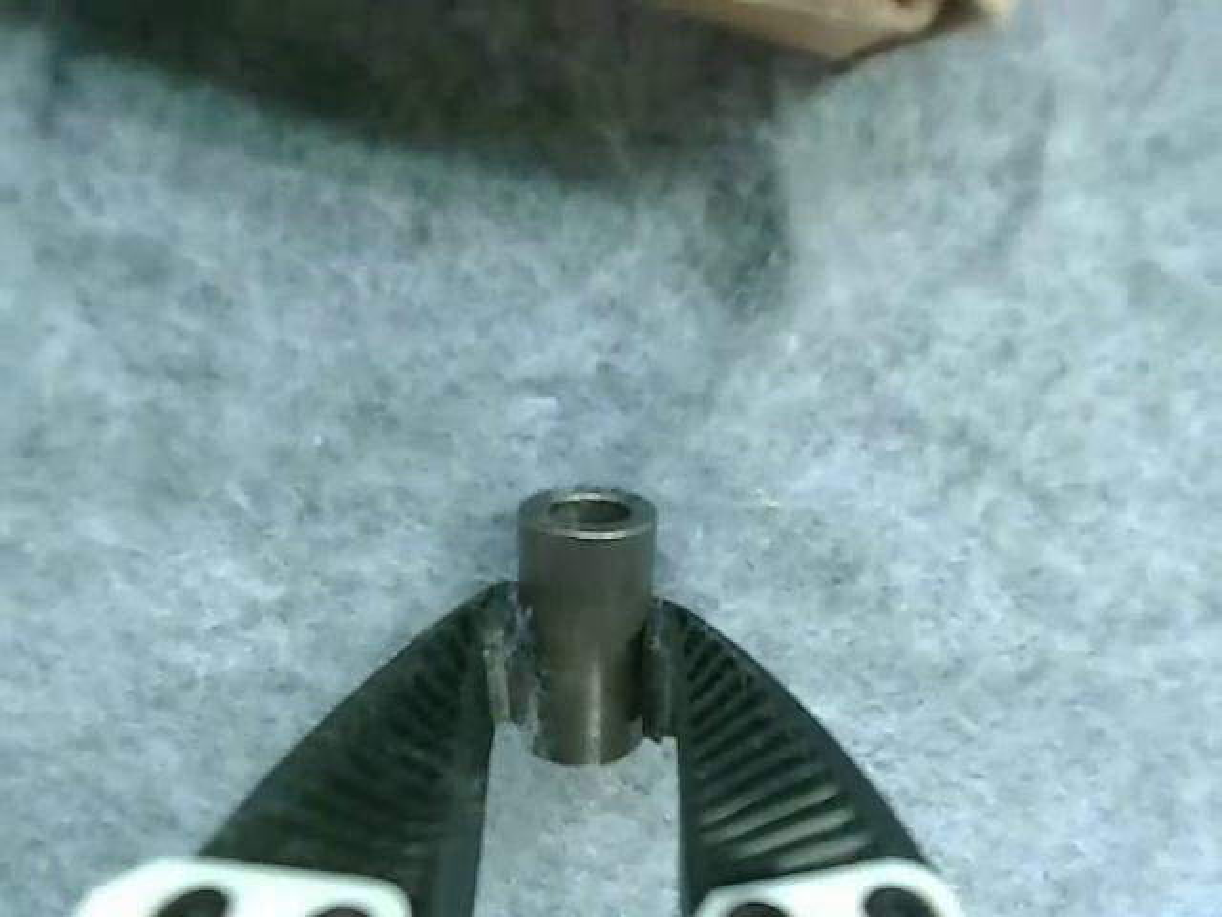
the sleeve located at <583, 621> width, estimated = 23mm.
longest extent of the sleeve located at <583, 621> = 37mm.
